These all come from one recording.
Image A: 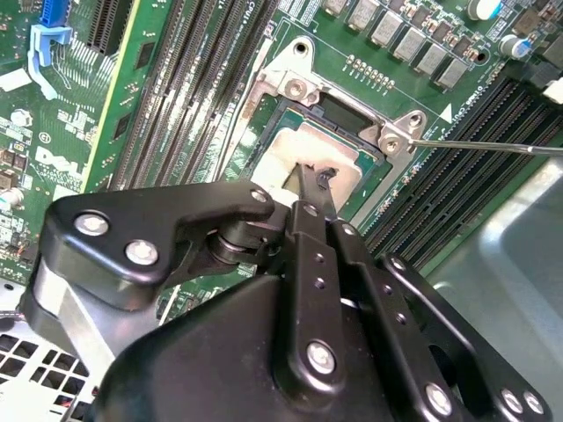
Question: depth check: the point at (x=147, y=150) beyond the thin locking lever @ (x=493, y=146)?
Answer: Yes.

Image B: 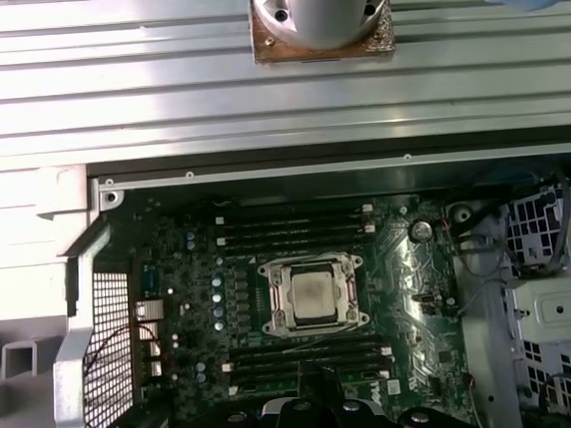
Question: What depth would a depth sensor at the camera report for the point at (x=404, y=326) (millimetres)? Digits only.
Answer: 380

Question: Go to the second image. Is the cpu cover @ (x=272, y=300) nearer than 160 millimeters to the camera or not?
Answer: No.

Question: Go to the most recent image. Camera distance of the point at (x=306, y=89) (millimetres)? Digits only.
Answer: 444

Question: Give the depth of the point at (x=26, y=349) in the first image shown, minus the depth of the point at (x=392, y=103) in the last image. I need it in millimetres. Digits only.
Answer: -206

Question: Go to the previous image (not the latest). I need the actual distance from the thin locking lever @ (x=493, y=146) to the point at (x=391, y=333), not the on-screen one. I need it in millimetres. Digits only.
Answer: 75

